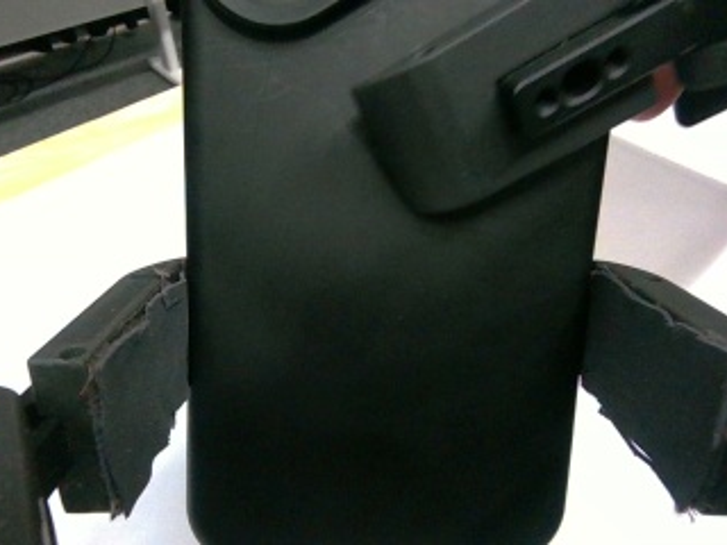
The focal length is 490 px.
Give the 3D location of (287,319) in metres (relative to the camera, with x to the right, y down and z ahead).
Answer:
(-0.014, 0.008, 0.087)

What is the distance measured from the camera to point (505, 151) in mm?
69

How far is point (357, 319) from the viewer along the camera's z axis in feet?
0.284

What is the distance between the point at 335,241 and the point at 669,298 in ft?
0.181

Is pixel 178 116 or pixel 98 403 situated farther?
pixel 178 116

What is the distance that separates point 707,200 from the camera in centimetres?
23.5

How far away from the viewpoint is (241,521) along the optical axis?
92mm

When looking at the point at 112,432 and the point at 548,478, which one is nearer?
the point at 112,432

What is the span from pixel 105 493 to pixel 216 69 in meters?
0.068

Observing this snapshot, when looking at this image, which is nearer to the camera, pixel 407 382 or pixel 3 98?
pixel 407 382

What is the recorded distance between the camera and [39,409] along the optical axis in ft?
0.205

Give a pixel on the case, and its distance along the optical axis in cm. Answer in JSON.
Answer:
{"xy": [382, 341], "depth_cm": 8.7}

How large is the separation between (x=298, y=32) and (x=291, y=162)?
0.021 meters

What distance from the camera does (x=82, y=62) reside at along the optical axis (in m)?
1.809

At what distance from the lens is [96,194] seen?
0.349 meters

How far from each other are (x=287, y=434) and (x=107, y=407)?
0.111ft

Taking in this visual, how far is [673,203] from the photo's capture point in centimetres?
24.6

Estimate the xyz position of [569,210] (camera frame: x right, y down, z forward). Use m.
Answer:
(0.035, -0.011, 0.086)
